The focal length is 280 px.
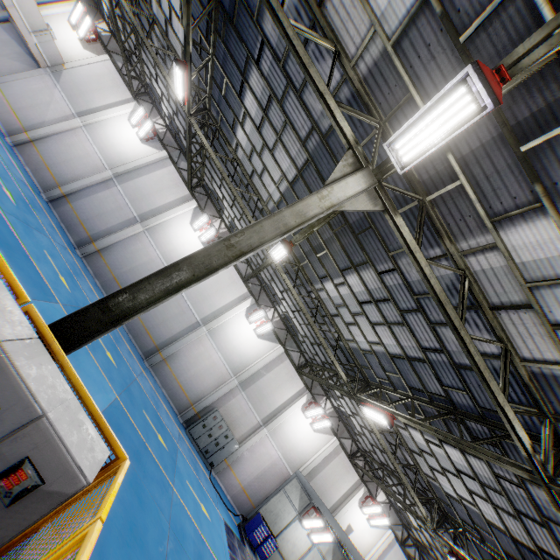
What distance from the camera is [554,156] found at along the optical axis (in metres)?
4.23

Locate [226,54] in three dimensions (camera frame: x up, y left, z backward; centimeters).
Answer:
(800, 191, -995)

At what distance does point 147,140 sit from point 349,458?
2707cm

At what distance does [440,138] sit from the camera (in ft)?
13.1

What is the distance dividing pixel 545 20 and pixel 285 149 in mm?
7034

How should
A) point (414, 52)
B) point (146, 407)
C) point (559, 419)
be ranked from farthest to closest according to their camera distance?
point (146, 407) > point (559, 419) > point (414, 52)

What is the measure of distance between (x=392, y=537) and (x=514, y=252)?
81.4 feet

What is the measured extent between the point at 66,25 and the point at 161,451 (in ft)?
90.8

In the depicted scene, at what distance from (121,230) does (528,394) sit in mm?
20598

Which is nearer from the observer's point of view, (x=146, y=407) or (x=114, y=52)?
(x=146, y=407)

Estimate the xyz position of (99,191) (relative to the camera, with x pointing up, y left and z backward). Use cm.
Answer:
(578, 1177, -1823)

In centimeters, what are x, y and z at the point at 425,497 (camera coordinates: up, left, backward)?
(-1060, -710, -1365)

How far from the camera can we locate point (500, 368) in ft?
20.8

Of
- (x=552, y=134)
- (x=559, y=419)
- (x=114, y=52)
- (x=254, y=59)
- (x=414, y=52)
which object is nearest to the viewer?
(x=552, y=134)

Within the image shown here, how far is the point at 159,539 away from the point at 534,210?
11497 millimetres

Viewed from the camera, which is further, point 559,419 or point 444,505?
point 444,505

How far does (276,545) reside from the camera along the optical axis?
1565cm

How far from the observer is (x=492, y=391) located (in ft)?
19.6

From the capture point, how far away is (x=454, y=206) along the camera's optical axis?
5.88 m

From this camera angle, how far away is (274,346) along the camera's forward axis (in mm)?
20172

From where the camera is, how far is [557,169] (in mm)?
4273

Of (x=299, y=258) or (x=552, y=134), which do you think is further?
(x=299, y=258)

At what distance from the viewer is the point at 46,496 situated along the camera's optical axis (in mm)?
2205
